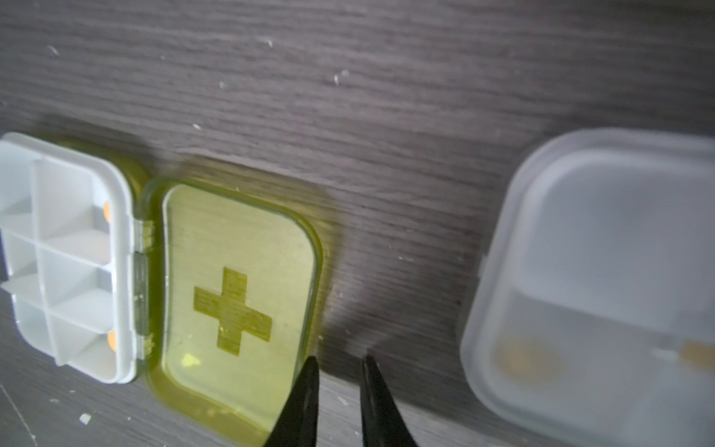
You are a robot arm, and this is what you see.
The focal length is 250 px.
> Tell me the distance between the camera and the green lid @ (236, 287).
103 mm from the camera.
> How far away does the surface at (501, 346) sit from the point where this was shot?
82 mm, roughly.
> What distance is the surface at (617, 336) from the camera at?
Around 72 mm.
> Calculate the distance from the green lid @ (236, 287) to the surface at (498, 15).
approx 118 mm
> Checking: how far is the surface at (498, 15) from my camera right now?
63 mm or so.
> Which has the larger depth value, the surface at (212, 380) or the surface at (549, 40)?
The surface at (212, 380) is farther.
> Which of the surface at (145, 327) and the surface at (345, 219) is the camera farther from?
It's the surface at (145, 327).
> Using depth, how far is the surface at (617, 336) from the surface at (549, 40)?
About 78 mm apart.
